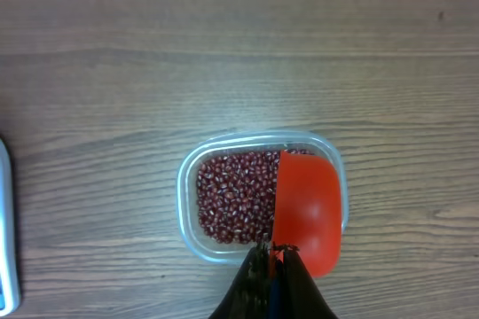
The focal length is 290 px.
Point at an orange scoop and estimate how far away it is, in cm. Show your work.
Pixel: (308, 190)
Edges: (275, 212), (340, 217)
Size in pixels = √((340 − 275)² + (217 − 212)²) = 65 px
Actual size ≈ 2.8 cm
Distance from the camera = focal length × actual size / size in pixels = 290 × 2.8 / 65 = 12.5 cm
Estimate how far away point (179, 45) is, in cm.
33.9
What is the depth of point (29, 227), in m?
0.307
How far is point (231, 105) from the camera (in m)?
0.341
